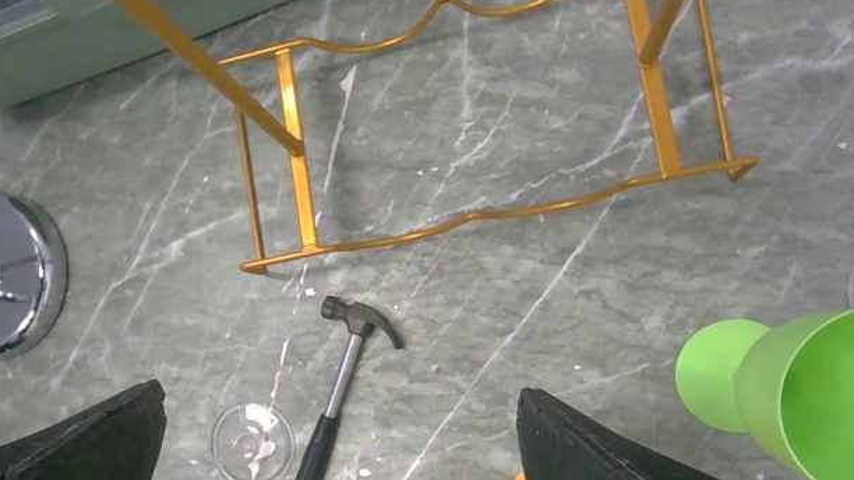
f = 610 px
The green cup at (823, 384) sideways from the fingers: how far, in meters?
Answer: Seen from the wrist camera, the green cup at (823, 384) is offset from the fingertips by 0.252 meters right.
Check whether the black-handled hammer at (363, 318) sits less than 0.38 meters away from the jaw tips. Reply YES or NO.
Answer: YES
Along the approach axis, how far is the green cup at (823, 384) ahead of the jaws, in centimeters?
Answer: Only counting the approach direction, the green cup at (823, 384) is forward of the fingertip plane by 9.9 centimeters.
